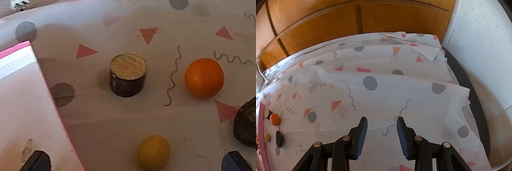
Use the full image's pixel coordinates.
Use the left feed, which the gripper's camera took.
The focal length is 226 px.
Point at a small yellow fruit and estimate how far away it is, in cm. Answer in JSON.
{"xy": [153, 153], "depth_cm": 16.7}
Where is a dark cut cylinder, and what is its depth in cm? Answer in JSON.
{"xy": [128, 74], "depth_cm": 20.7}
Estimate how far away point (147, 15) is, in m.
0.304
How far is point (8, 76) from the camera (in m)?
0.233
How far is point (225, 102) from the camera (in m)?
0.219
